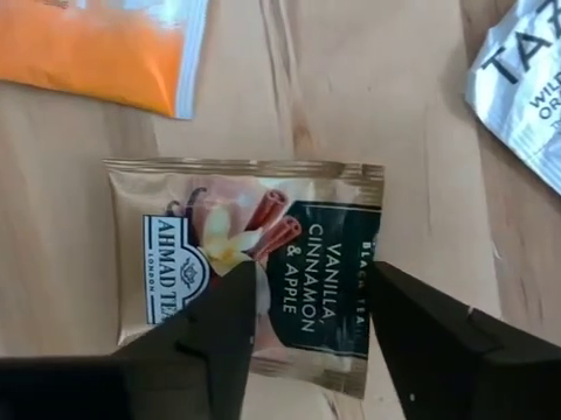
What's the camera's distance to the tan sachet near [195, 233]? 10.1 centimeters.
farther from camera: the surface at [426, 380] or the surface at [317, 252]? The surface at [317, 252].
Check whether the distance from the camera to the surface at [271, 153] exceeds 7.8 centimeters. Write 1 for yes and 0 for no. 1
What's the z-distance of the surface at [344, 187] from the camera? 9.4 centimeters.
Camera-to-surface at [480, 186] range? 10.0 centimeters.
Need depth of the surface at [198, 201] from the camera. 10.0 centimeters.
